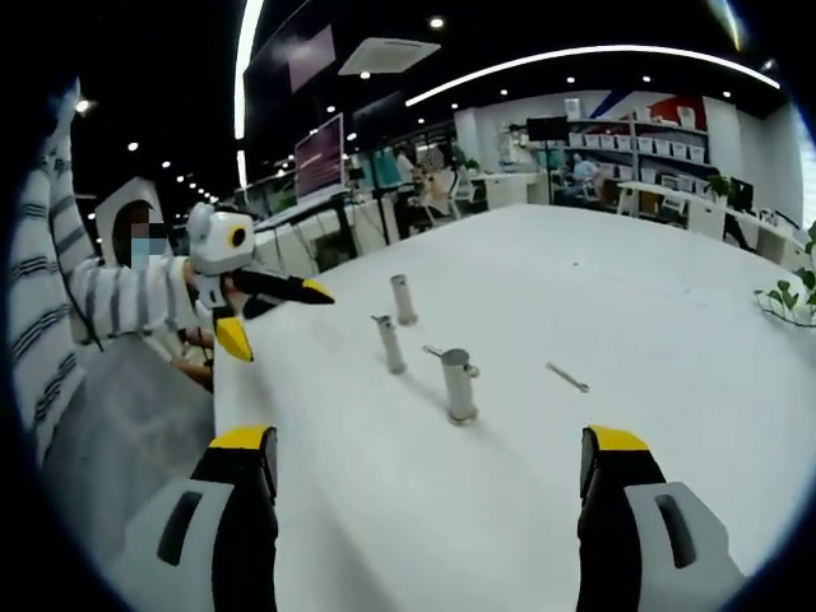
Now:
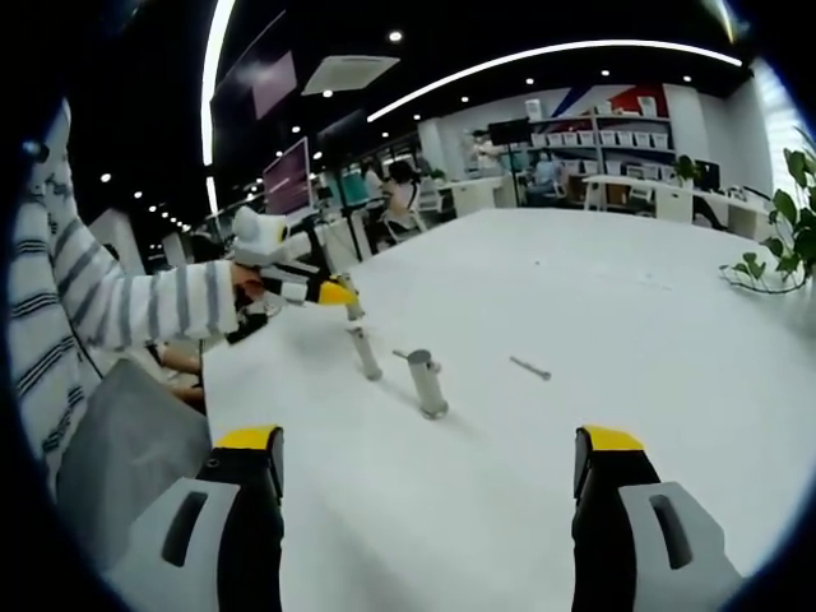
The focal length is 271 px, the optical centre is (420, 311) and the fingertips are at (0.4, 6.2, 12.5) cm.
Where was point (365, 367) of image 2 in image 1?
[389, 360]
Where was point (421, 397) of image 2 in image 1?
[450, 400]
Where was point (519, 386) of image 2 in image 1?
[555, 397]
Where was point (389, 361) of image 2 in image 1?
[417, 356]
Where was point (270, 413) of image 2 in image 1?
[283, 400]
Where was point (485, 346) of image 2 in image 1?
[521, 348]
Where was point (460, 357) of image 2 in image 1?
[495, 358]
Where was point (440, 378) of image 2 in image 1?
[475, 382]
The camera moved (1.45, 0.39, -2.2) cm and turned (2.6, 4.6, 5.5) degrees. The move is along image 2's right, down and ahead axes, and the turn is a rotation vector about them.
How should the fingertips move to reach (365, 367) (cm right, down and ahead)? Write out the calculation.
In image 1: (389, 360)
Lens distortion: too large to triangulate
Depth by eye ≈ 28.6 cm
Right of the camera ≈ -6.0 cm
Down from the camera ≈ 6.1 cm
From the fingertips = (right, down, depth) - fingertips = (-6.0, 6.1, 28.6) - (0.4, 6.2, 12.5) = (-6.4, -0.1, 16.1) cm
Between the fingers? no
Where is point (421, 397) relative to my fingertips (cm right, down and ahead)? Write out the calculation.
In image 1: (450, 400)
Lens distortion: too large to triangulate
Depth by eye ≈ 22.0 cm
Right of the camera ≈ 0.0 cm
Down from the camera ≈ 7.2 cm
From the fingertips = (right, down, depth) - fingertips = (0.0, 7.2, 22.0) - (0.4, 6.2, 12.5) = (-0.4, 1.0, 9.5) cm
Between the fingers? no
